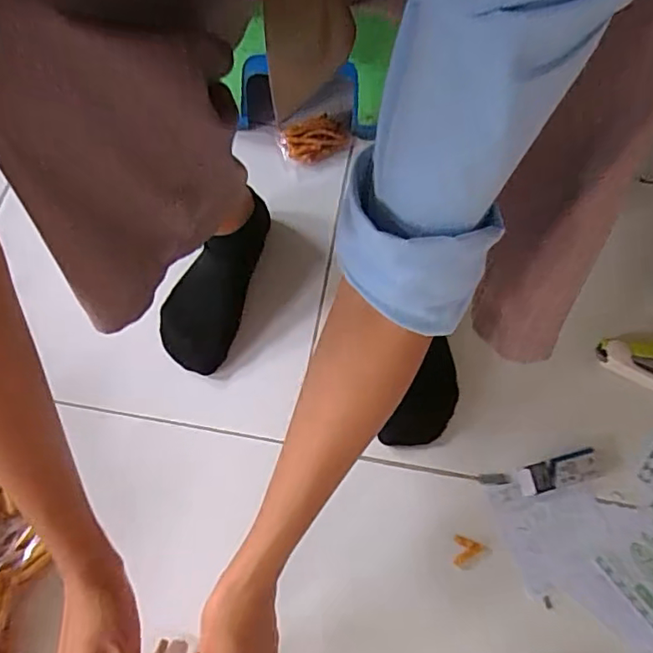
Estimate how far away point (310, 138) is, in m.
0.668
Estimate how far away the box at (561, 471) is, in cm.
53.2
